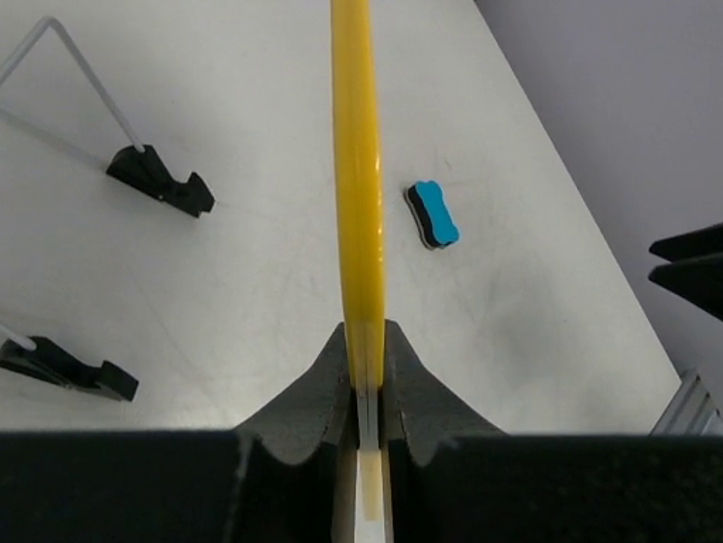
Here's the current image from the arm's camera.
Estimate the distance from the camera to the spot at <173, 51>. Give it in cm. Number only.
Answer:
47.1
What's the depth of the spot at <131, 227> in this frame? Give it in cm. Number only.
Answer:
39.0
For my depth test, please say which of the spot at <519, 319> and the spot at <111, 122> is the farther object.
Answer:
spot at <519, 319>
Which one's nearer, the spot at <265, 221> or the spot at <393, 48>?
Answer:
spot at <265, 221>
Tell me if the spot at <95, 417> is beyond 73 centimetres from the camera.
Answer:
No.
